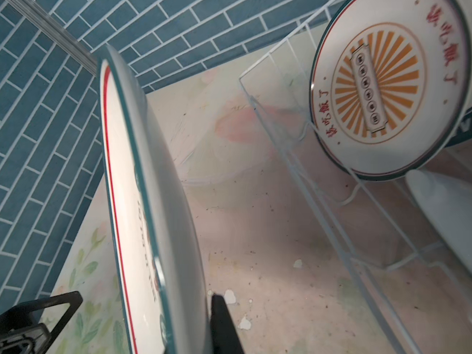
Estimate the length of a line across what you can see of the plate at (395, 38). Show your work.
Physical span ≈ 16.5 cm
Edge pixels: (312, 69), (469, 82)
Span in pixels = √((469 − 312)² + (82 − 69)²) = 158 px
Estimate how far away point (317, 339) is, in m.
0.25
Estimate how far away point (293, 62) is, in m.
0.45
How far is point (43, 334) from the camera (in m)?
0.23
